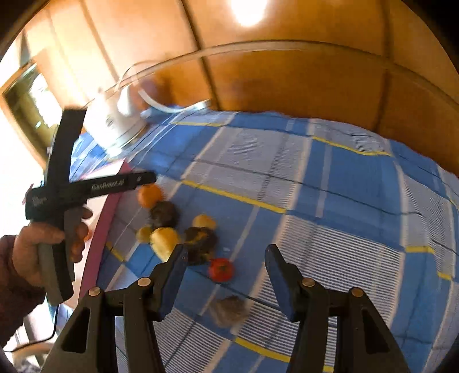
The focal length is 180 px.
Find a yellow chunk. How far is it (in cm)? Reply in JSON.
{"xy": [165, 238], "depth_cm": 19.5}
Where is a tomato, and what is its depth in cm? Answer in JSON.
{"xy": [220, 268], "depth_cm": 16.7}
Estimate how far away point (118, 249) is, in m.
0.230
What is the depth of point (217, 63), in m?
0.309
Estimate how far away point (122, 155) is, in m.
0.398
